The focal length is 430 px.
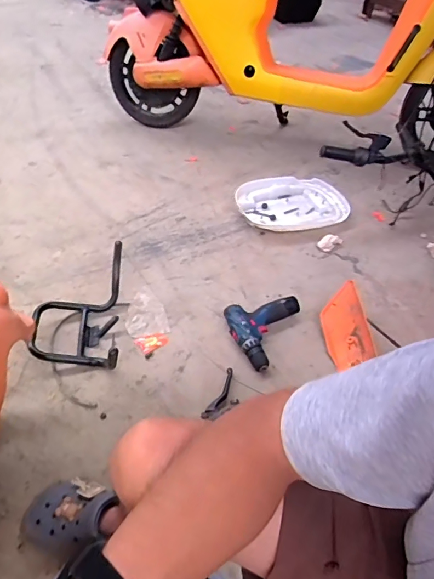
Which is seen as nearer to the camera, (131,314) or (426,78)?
(131,314)

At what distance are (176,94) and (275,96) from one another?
387 millimetres

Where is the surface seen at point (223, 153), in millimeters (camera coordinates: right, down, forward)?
(23, -499, 1613)

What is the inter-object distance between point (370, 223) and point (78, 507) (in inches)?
43.94

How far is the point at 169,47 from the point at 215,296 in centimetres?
98.9

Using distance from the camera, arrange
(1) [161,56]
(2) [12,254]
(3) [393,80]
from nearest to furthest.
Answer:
1. (2) [12,254]
2. (3) [393,80]
3. (1) [161,56]

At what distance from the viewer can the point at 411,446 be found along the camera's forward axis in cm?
25.5

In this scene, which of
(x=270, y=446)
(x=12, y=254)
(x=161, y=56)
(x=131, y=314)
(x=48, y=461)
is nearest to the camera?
(x=270, y=446)

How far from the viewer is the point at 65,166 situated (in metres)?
1.488

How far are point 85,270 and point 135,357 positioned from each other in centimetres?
34.5

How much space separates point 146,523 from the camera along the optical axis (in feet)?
0.937

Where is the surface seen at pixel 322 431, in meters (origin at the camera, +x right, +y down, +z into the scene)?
(0.071, 0.096, 0.290)

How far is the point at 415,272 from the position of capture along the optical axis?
122.9cm

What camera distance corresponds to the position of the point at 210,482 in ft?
0.980

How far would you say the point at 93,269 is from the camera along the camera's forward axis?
1.179m

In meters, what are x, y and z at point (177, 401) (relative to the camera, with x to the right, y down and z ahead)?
(-0.081, 0.229, 0.885)

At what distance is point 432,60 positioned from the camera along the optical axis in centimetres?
141.2

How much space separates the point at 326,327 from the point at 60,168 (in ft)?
3.399

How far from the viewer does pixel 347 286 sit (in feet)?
3.411

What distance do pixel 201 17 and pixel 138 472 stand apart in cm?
152.3

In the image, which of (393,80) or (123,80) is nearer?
(393,80)

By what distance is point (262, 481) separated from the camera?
1.003 feet
